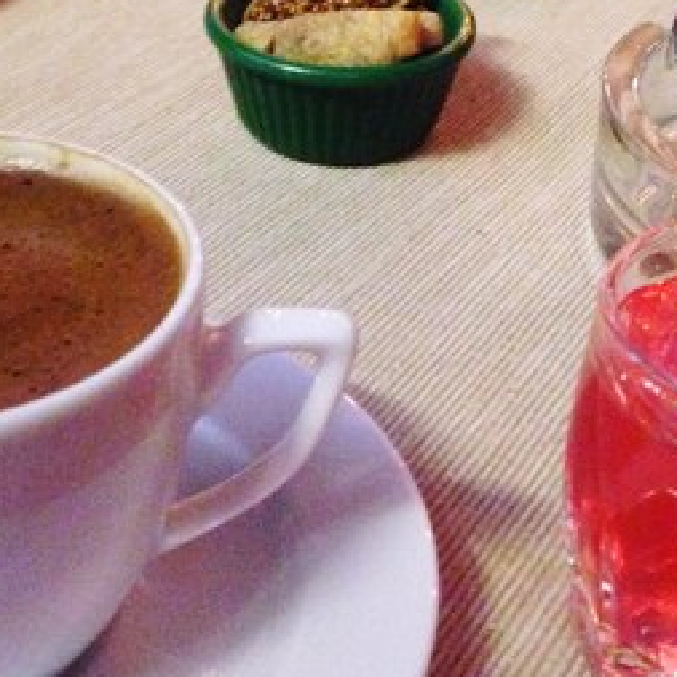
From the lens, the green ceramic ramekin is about 53.0 cm away.
